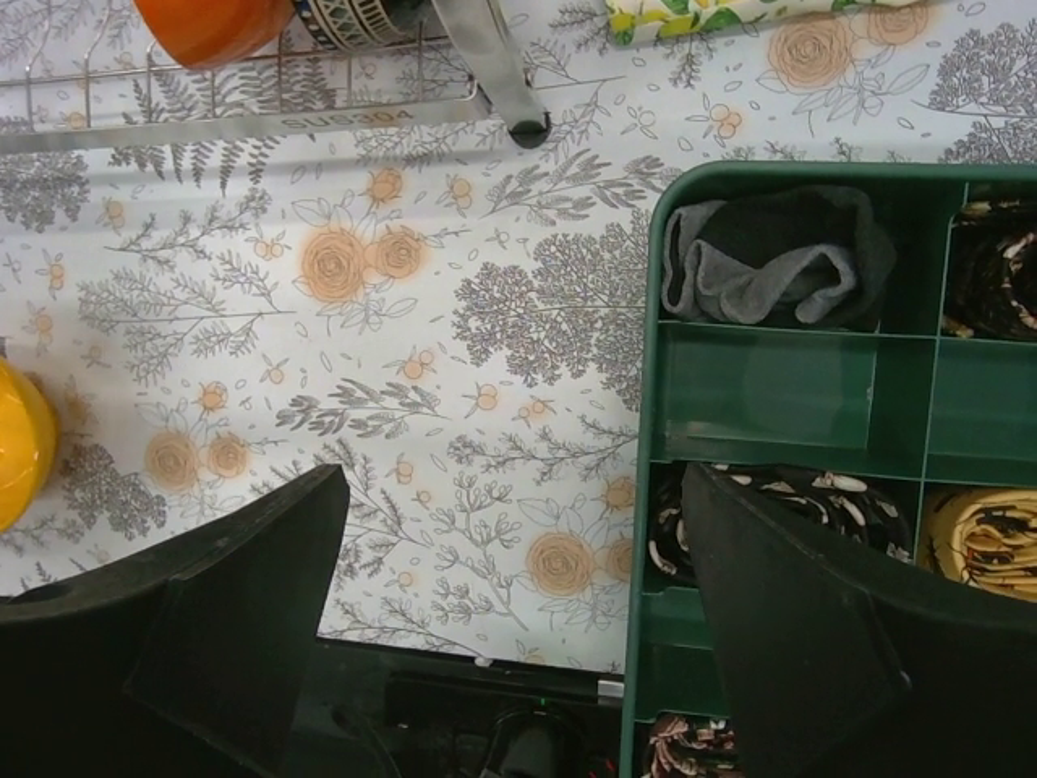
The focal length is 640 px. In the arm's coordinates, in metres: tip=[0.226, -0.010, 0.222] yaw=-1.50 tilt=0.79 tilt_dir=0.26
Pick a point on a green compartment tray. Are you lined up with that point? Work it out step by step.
Green compartment tray: at (904, 406)
Going straight down, the gripper lands at: (590, 395)
Gap right in the image ~ 0.145 m
Gap up in the image ~ 0.002 m
Image right, in the arm's axes = (cos(yaw), sin(yaw)) = (cos(-1.50), sin(-1.50)) = (0.071, -0.997)
Image up, in the arm's axes = (-sin(yaw), cos(yaw)) = (0.997, 0.071)
Move = gap right * image right + gap up * image up = 0.145 * (0.071, -0.997) + 0.002 * (0.997, 0.071) = (0.012, -0.144) m
Goal = tip + move = (0.226, -0.010) + (0.012, -0.144) = (0.238, -0.154) m
Length of the move = sqrt(0.012**2 + (-0.144)**2) = 0.144 m
Lined up (within 0.02 m)? 0.144 >= 0.02, so no
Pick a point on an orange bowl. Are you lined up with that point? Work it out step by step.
Orange bowl: at (206, 33)
Going straight down, the gripper lands at: (590, 395)
Gap right in the image ~ -0.159 m
Gap up in the image ~ 0.163 m
Image right, in the arm's axes = (cos(yaw), sin(yaw)) = (cos(-1.50), sin(-1.50)) = (0.071, -0.997)
Image up, in the arm's axes = (-sin(yaw), cos(yaw)) = (0.997, 0.071)
Move = gap right * image right + gap up * image up = -0.159 * (0.071, -0.997) + 0.163 * (0.997, 0.071) = (0.151, 0.170) m
Goal = tip + move = (0.226, -0.010) + (0.151, 0.170) = (0.377, 0.160) m
Length of the move = sqrt(0.151**2 + 0.170**2) = 0.227 m
Lined up (within 0.02 m)? 0.227 >= 0.02, so no
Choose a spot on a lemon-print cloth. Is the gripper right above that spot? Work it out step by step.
Lemon-print cloth: at (678, 23)
Going straight down, the gripper lands at: (590, 395)
Gap right in the image ~ 0.042 m
Gap up in the image ~ 0.185 m
Image right, in the arm's axes = (cos(yaw), sin(yaw)) = (cos(-1.50), sin(-1.50)) = (0.071, -0.997)
Image up, in the arm's axes = (-sin(yaw), cos(yaw)) = (0.997, 0.071)
Move = gap right * image right + gap up * image up = 0.042 * (0.071, -0.997) + 0.185 * (0.997, 0.071) = (0.187, -0.029) m
Goal = tip + move = (0.226, -0.010) + (0.187, -0.029) = (0.413, -0.039) m
Length of the move = sqrt(0.187**2 + (-0.029)**2) = 0.189 m
Lined up (within 0.02 m)? 0.189 >= 0.02, so no
